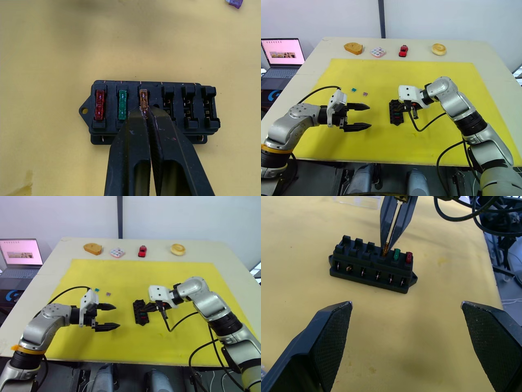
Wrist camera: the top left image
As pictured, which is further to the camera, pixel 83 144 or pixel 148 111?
pixel 83 144

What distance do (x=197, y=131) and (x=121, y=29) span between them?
0.117 metres

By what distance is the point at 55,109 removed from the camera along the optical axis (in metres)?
0.131

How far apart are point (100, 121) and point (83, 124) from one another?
0.031m

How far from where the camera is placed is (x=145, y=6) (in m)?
0.171

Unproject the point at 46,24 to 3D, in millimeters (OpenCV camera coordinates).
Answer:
(-80, -67, 148)

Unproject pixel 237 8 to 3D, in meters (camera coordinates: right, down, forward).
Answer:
(0.123, -0.101, 0.183)

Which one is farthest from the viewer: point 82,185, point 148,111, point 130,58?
point 130,58

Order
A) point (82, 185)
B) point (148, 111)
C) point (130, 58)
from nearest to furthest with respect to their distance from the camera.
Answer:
point (148, 111), point (82, 185), point (130, 58)

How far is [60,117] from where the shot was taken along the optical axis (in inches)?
5.14

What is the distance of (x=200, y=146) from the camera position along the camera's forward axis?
0.141m

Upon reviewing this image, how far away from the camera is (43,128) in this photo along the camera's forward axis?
127 mm

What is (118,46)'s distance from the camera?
154 mm

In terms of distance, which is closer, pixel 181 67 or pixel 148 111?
pixel 148 111

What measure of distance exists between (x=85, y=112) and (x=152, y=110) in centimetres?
6.2

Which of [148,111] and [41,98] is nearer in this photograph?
[148,111]

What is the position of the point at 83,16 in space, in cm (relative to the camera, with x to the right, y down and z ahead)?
(-4.6, -7.8, 15.5)

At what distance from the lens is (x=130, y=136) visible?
66 mm

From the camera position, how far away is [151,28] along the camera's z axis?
165 mm

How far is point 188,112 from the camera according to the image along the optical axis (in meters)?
0.119

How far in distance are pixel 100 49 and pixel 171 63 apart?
7.0 centimetres

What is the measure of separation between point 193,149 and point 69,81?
11.3 centimetres

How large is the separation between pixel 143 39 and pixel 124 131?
0.378 feet
